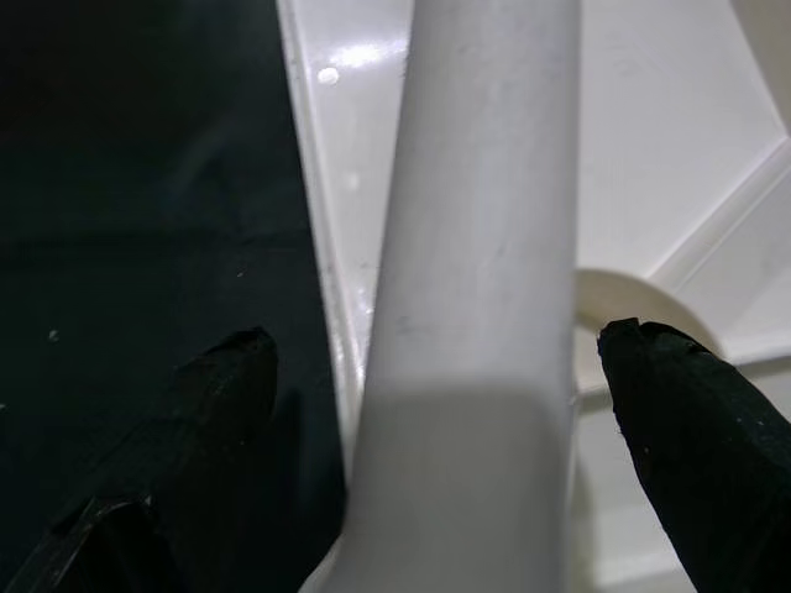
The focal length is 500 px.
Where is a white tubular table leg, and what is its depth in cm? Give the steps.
Position in the image: (477, 246)
Edges: (377, 292), (573, 303)
Size in the image = √((573 − 377)² + (303 − 292)²) = 196 px
Real size ≈ 4.2 cm
Distance from the camera = focal length × real size / size in the image = 500 × 4.2 / 196 = 10.7 cm
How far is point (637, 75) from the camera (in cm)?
21.7
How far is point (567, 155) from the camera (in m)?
0.12
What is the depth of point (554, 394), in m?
0.09
